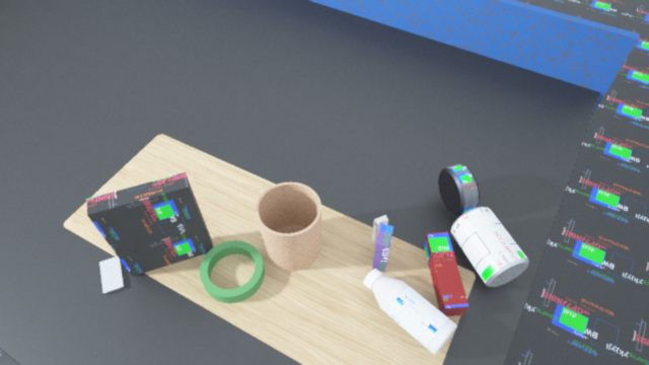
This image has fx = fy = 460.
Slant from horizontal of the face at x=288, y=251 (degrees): 88 deg
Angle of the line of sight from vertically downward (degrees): 38 deg
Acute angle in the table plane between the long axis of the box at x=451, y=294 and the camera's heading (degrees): 3 deg
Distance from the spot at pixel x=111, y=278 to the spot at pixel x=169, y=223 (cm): 16 centimetres
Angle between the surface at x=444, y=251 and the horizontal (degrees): 0 deg
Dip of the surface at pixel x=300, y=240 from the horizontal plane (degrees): 89 deg
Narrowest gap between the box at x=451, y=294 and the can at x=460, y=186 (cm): 5 centimetres
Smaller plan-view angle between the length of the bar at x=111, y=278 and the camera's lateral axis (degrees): 68 deg
